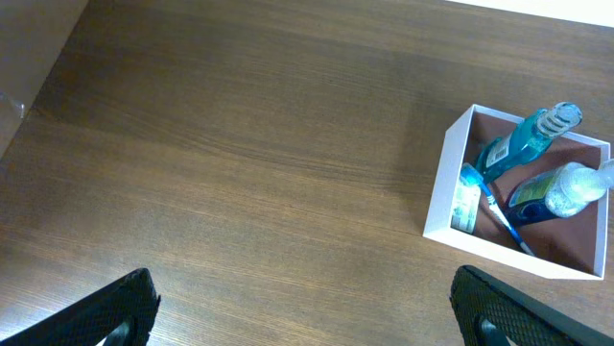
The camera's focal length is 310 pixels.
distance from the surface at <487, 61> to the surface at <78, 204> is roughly 0.760 m
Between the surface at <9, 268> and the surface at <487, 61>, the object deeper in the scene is the surface at <487, 61>.
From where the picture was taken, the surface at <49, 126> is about 0.541 m away.
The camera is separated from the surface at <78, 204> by 0.498 m.
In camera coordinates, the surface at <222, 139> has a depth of 0.532 m.
